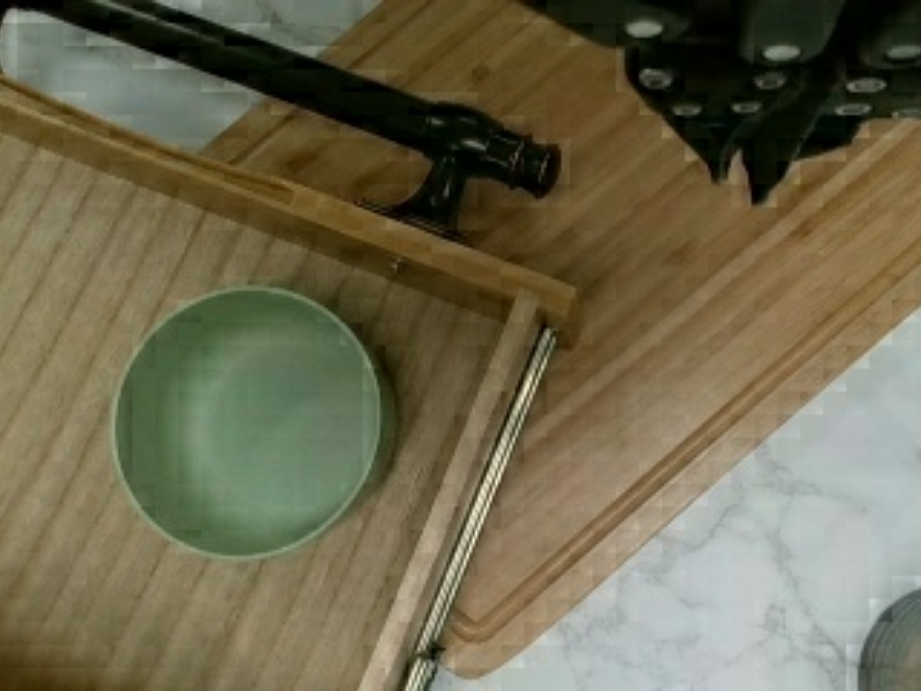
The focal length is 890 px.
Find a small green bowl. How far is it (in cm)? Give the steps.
Location: (248, 418)
Edges: (151, 519), (346, 324)
Size in the image = sqrt((346 - 151)^2 + (519 - 324)^2) = 276 px
Physical size: about 12.1 cm
Distance = focal length * physical size / size in the image = 890 * 12.1 / 276 = 39.0 cm
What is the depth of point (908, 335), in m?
0.448
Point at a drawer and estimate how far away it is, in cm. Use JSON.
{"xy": [35, 289], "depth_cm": 44.2}
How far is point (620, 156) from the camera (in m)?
0.451
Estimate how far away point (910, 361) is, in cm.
44.6
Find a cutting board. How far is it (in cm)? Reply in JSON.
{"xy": [752, 332], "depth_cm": 43.6}
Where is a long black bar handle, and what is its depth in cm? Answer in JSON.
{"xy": [306, 79], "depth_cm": 38.2}
